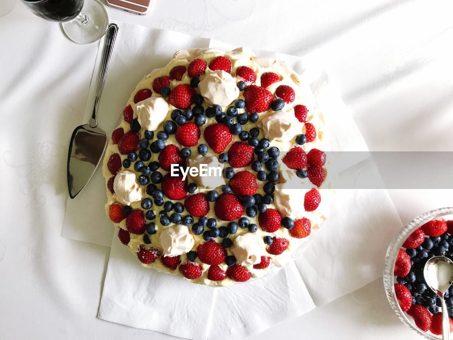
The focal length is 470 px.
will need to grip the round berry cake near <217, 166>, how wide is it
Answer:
12.4 inches, roughly.
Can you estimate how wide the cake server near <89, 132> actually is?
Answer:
The cake server near <89, 132>: about 2.1 inches.
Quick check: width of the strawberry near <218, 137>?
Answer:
roughly 1.5 inches
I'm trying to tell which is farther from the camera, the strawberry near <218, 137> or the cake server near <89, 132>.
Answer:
The cake server is the more distant one.
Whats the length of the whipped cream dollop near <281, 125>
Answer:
close to 2.3 inches
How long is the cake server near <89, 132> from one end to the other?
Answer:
Estimated 11.0 inches.
